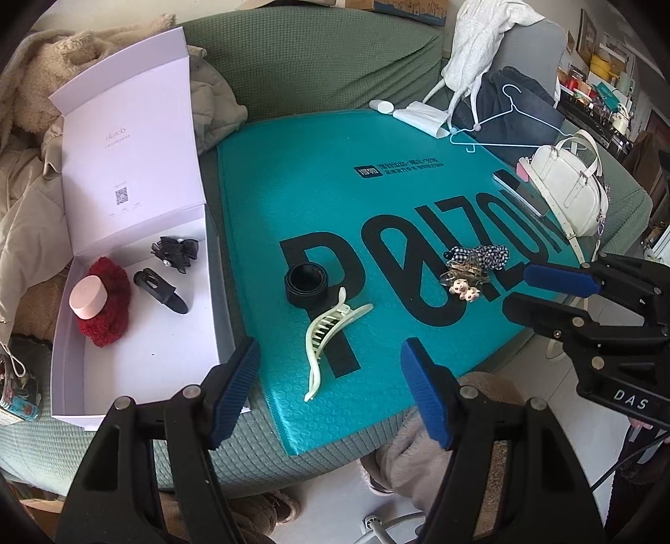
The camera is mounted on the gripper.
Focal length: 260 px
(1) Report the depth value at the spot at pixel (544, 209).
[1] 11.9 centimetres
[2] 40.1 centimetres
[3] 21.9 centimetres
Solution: [2] 40.1 centimetres
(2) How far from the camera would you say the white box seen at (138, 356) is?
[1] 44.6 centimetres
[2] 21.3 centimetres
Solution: [2] 21.3 centimetres
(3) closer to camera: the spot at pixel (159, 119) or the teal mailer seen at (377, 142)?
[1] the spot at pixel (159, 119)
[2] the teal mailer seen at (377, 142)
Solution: [1] the spot at pixel (159, 119)
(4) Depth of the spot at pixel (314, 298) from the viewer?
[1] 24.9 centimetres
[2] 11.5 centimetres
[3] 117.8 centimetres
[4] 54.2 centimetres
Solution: [1] 24.9 centimetres
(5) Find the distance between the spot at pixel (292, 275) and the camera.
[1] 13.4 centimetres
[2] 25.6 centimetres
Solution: [2] 25.6 centimetres
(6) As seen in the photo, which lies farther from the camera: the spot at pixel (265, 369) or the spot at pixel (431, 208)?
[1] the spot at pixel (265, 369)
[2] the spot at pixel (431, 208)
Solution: [2] the spot at pixel (431, 208)
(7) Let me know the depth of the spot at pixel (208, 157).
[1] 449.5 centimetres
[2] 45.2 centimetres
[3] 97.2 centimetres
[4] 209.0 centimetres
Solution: [2] 45.2 centimetres
